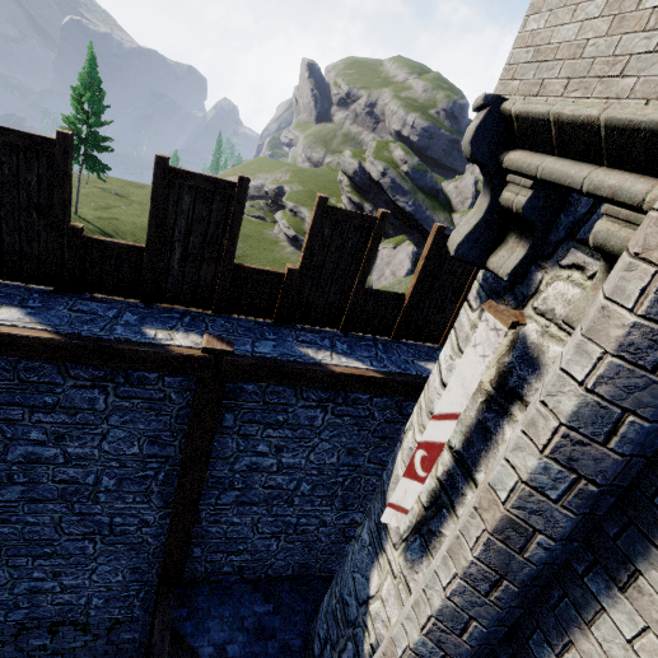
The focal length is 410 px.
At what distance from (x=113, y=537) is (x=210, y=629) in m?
2.27

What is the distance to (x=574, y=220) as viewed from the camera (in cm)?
320

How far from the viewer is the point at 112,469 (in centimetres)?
589

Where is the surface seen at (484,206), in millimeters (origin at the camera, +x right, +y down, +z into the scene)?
(1406, -1123, 3674)

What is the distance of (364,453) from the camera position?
6.86 metres

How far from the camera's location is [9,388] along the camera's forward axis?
193 inches

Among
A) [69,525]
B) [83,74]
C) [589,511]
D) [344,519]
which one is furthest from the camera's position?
[83,74]

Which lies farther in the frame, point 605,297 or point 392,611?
point 392,611

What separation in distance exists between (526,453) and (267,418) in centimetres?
400

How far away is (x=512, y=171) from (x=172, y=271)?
436 centimetres

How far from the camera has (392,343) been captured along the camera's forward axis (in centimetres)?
686

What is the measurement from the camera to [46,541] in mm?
6344

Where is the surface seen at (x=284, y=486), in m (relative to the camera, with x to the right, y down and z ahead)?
(-0.74, 2.56, 6.86)

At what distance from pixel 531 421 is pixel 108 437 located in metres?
5.26

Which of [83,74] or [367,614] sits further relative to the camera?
[83,74]

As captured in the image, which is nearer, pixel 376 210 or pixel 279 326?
pixel 279 326

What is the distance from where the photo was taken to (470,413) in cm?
408

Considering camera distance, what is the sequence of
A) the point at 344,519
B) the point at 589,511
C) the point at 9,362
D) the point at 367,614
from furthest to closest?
the point at 344,519, the point at 367,614, the point at 9,362, the point at 589,511

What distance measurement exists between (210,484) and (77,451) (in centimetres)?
197

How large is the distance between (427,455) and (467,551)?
1184 millimetres

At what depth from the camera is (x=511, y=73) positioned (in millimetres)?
3343

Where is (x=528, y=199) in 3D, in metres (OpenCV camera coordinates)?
(1.57, -1.04, 3.20)

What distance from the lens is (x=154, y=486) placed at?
6241 millimetres
